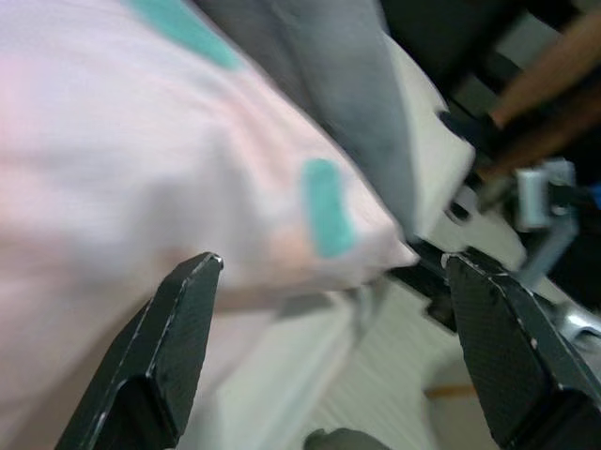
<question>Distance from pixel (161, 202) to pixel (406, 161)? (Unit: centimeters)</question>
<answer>Approximately 17.7 cm</answer>
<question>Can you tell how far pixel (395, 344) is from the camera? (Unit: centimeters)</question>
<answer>Approximately 89.3 cm</answer>
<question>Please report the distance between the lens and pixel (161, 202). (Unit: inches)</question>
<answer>Approximately 3.9 in</answer>
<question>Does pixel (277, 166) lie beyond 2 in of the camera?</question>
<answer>Yep</answer>
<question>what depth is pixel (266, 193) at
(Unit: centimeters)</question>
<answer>Approximately 13.3 cm</answer>
